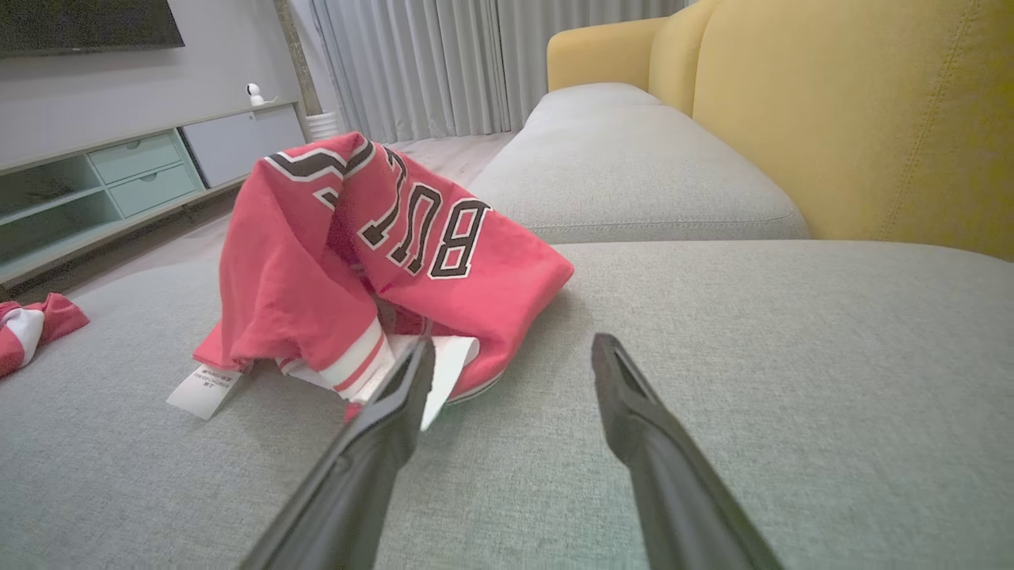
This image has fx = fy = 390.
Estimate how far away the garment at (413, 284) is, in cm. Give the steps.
Physical size ≈ 15.4 cm
Endpoints: (228, 234), (534, 317)
Size in the image = sqrt((534 - 228)^2 + (317 - 234)^2) = 317 px
Depth = focal length * physical size / size in the image = 390 * 15.4 / 317 = 18.9 cm
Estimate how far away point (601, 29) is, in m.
2.345
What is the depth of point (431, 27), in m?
3.141
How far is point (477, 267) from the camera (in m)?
0.246
